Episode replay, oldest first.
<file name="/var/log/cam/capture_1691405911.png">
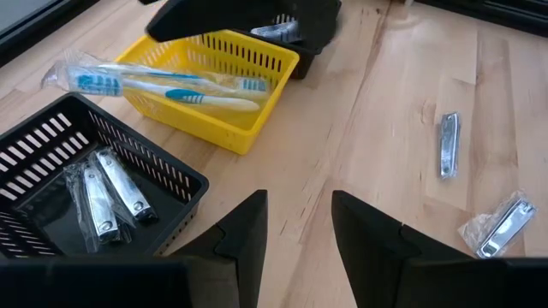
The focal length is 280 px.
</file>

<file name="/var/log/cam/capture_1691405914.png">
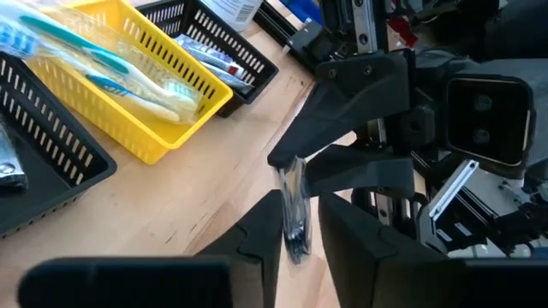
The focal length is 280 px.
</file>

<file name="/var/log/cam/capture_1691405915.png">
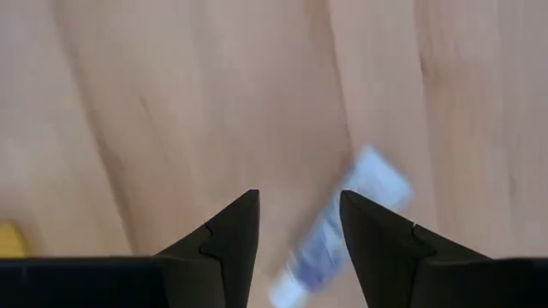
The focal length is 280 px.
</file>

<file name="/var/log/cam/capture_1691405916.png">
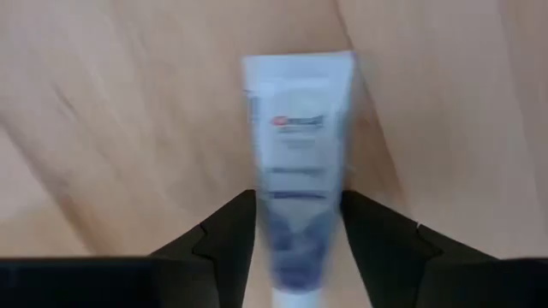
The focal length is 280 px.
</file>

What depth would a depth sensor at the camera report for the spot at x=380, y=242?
3.0 inches
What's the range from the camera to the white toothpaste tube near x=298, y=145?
3.6 inches
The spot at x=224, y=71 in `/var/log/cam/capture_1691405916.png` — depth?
3.8 inches
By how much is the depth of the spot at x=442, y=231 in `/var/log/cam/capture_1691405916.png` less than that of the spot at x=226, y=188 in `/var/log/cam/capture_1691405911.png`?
5.6 inches
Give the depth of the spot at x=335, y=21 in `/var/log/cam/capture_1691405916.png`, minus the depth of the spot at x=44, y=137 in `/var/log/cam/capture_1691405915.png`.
-2.2 inches
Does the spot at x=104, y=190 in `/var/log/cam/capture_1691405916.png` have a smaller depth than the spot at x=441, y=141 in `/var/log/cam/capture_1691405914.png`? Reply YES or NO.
YES
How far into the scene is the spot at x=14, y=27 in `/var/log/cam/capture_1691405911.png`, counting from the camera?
12.6 inches
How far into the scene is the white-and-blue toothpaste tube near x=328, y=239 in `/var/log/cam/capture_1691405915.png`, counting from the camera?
5.8 inches
